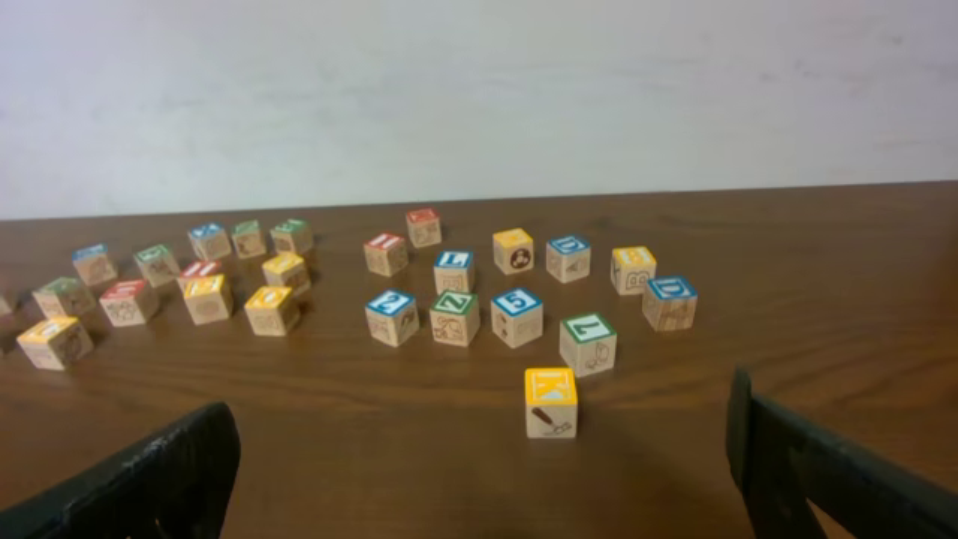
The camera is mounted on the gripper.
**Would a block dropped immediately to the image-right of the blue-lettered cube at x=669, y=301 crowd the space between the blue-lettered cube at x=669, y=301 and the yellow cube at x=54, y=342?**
No.

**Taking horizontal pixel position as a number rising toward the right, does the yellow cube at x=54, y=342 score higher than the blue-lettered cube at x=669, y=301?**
No.

